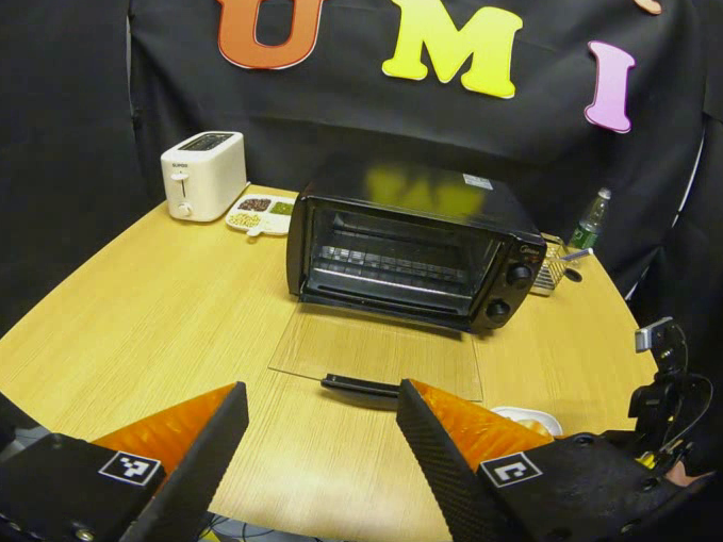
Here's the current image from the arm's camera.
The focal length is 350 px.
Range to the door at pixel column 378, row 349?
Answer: 17.6 inches.
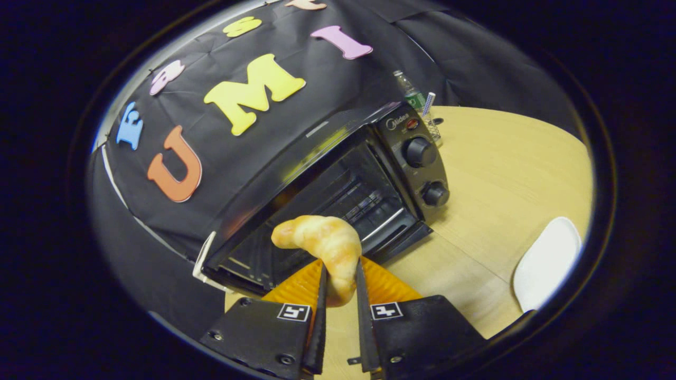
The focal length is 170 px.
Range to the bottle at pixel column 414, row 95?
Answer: 17.1 inches.
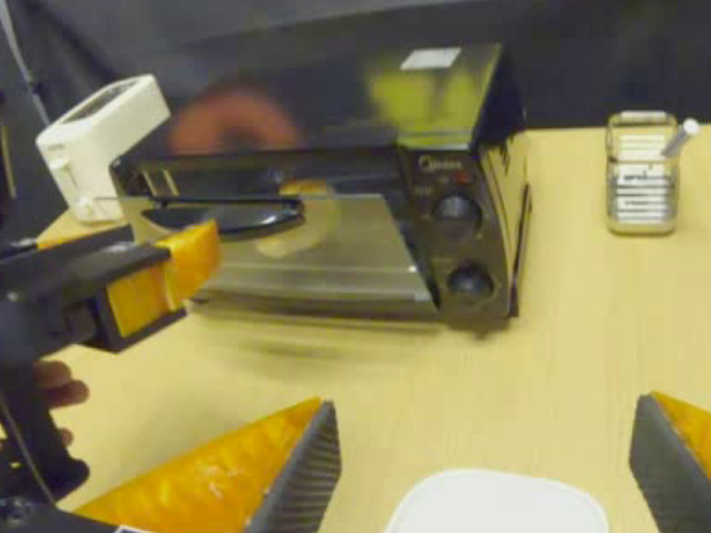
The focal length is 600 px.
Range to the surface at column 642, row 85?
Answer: 30.4 inches.
